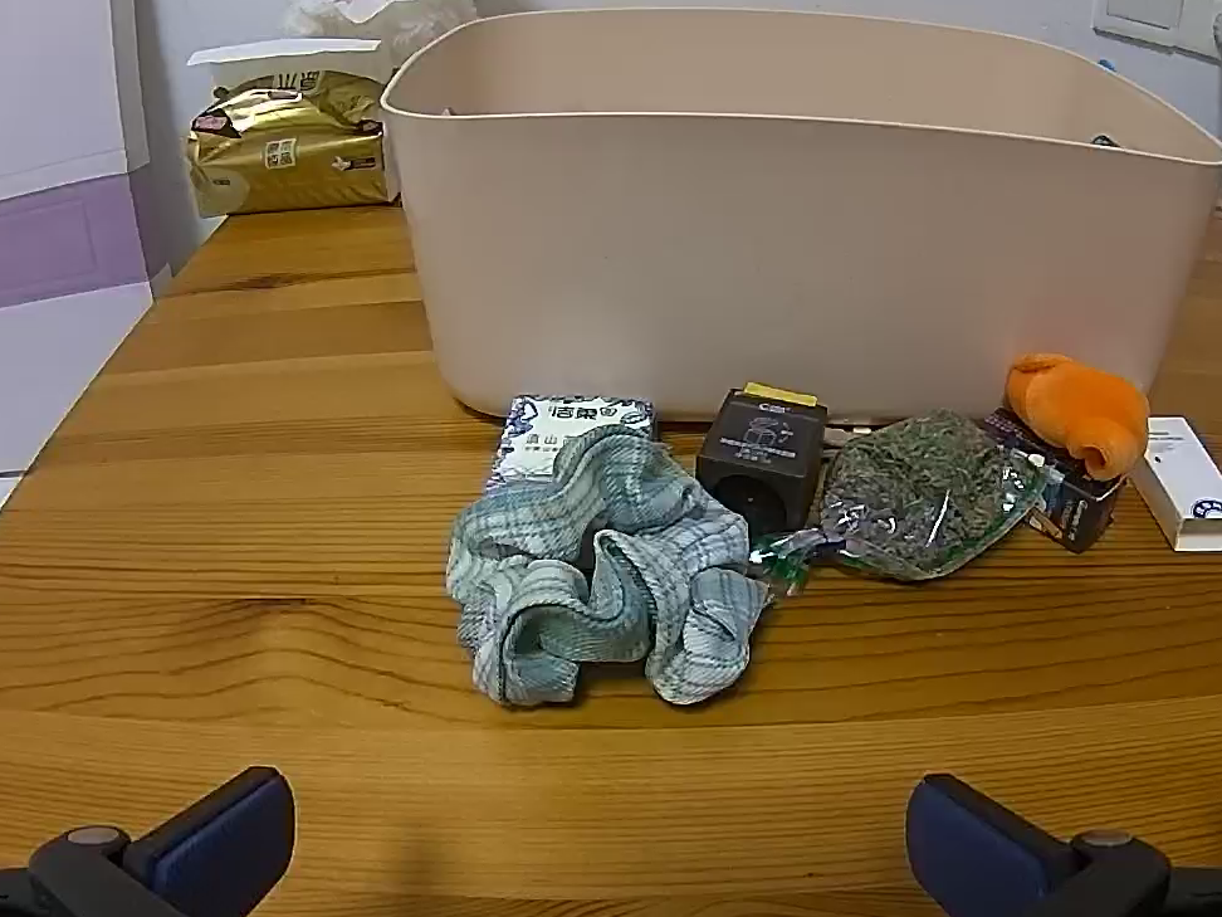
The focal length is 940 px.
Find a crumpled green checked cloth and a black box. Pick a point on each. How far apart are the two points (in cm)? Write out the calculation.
Crumpled green checked cloth: pixel (602, 590), depth ≈ 22.7 cm
Black box: pixel (758, 463), depth ≈ 27.0 cm
Offset in the image plane ≈ 5.7 cm
Depth offset = 27.0 - 22.7 = 4.3 cm
Distance = √(offset in the image plane² + depth offset²) = √(5.7² + 4.3²) = 7.1 cm
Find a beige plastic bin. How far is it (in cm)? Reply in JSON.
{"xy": [802, 235], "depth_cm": 27.0}
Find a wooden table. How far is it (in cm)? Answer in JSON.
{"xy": [302, 614], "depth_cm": 27.6}
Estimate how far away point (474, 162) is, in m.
0.262
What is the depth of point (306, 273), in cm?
46.1
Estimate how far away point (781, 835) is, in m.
0.215
